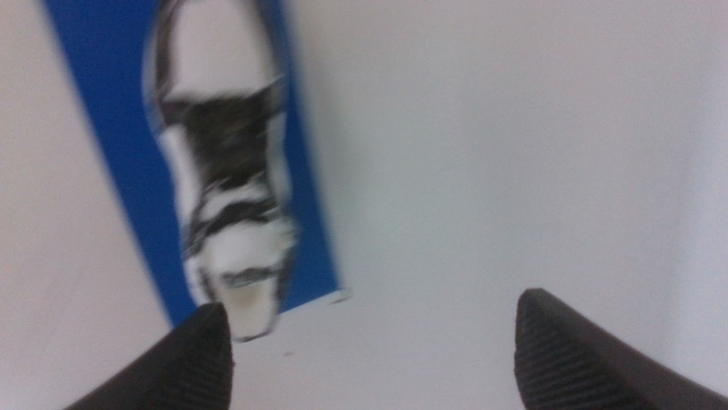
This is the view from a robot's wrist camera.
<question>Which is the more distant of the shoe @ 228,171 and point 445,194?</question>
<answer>point 445,194</answer>
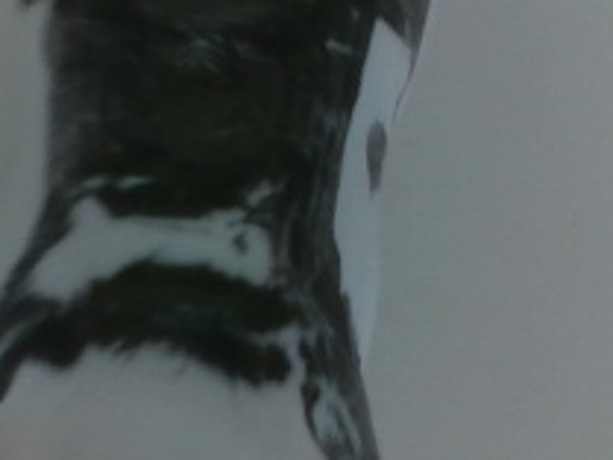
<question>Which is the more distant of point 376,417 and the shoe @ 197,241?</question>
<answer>point 376,417</answer>
